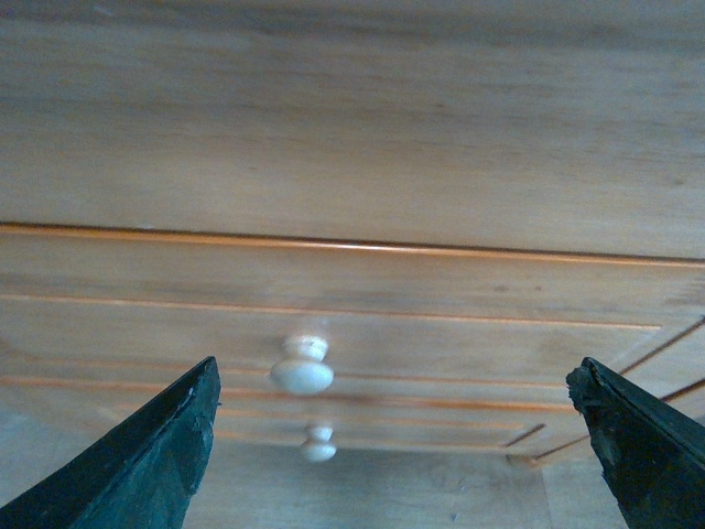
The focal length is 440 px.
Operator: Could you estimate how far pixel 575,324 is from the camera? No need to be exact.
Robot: around 6 in
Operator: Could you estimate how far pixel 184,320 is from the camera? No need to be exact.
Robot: around 7 in
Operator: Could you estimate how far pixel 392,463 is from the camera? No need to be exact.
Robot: around 19 in
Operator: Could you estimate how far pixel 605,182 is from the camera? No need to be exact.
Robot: around 4 in
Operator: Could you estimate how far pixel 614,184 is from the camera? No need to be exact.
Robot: around 4 in
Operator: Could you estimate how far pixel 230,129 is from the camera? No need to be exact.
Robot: around 3 in
